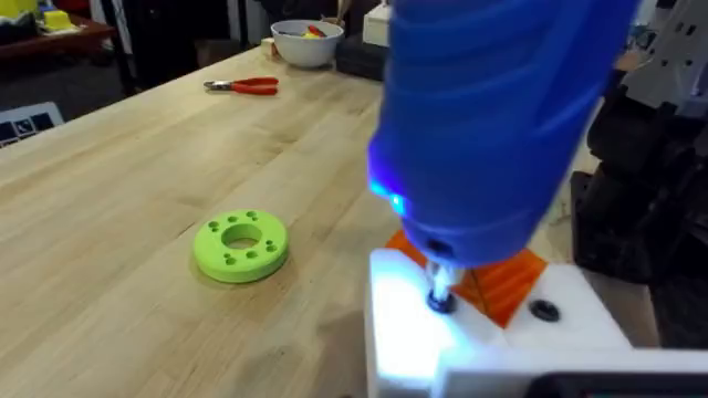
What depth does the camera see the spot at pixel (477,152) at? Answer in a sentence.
Relative to the camera, the spot at pixel (477,152) sits at a depth of 9.8 centimetres.
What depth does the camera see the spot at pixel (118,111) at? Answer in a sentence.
Relative to the camera, the spot at pixel (118,111) sits at a depth of 63.6 centimetres.
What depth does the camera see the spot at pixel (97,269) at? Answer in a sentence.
Relative to the camera, the spot at pixel (97,269) sits at a depth of 36.9 centimetres.
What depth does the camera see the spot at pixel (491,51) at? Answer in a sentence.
Relative to the camera, the spot at pixel (491,51) sits at a depth of 8.7 centimetres.
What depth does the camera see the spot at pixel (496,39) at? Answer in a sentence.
Relative to the camera, the spot at pixel (496,39) sits at a depth of 8.6 centimetres.
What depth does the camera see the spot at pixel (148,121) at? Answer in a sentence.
Relative to the camera, the spot at pixel (148,121) sits at a depth of 61.5 centimetres.
